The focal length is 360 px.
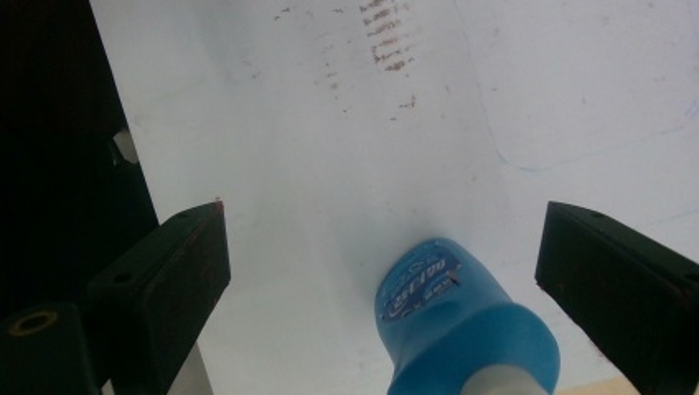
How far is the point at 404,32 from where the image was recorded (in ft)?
1.059

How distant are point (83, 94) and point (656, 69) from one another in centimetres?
62.9

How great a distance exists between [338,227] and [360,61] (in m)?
0.155

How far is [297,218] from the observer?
34.6 cm

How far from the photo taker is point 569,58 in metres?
0.303

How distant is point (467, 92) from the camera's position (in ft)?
1.040

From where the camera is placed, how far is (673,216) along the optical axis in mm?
305

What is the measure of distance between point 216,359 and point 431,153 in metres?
0.301

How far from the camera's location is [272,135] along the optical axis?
0.343 metres

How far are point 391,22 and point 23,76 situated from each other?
0.457 m

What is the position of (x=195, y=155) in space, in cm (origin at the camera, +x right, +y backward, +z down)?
(-15.2, -35.3, -4.1)

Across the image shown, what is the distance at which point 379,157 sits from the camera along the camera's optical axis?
33.1cm

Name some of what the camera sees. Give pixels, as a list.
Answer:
- bottle [460,321]

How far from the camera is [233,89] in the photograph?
0.343m

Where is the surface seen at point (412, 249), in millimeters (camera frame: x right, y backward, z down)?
(58, -326, 48)
